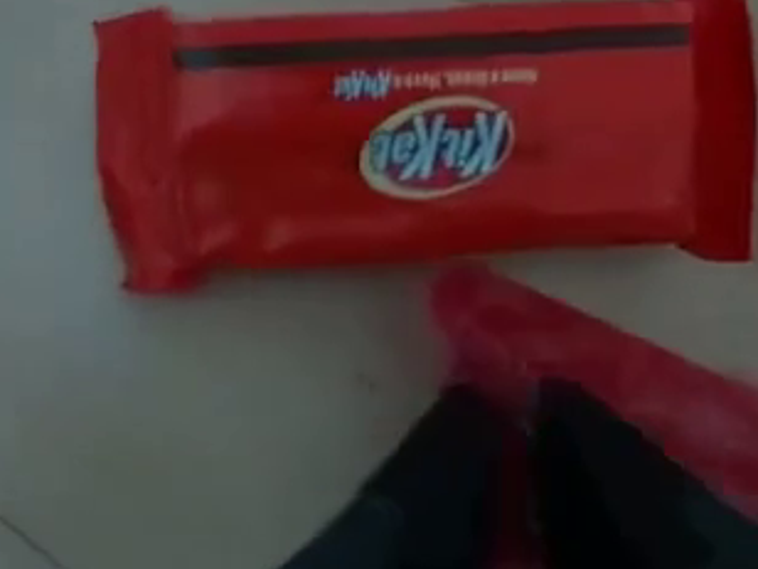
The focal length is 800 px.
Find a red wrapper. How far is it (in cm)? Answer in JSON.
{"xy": [385, 136], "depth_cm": 9.5}
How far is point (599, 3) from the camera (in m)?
0.096
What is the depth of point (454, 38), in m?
0.095
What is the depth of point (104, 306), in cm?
10.7
